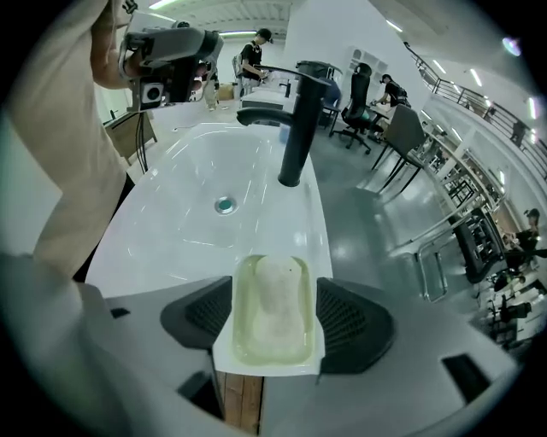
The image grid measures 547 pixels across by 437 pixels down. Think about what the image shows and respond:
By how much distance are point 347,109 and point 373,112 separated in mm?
373

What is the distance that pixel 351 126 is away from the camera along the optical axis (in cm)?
152.8

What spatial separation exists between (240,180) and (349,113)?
198.5 centimetres

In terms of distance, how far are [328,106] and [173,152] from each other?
2239 millimetres

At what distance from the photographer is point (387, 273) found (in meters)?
0.68

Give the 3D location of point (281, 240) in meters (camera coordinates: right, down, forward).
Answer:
(0.011, 0.037, 0.179)

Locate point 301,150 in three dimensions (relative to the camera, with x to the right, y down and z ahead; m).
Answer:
(0.044, -0.102, 0.191)

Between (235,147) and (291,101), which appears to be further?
(291,101)

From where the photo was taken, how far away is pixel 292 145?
0.622ft

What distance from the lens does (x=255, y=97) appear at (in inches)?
33.37

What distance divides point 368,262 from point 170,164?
3.676 ft

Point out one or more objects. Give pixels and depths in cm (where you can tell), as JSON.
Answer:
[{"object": "light green dish", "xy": [244, 342]}, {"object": "black faucet", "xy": [299, 120], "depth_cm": 15.6}, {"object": "basin", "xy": [197, 197]}]

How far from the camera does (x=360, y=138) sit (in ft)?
5.39

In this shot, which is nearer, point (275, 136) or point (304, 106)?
point (304, 106)

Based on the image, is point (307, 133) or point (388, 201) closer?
point (307, 133)

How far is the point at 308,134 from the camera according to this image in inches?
6.63

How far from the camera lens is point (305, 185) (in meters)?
0.26

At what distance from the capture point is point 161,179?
0.24 m
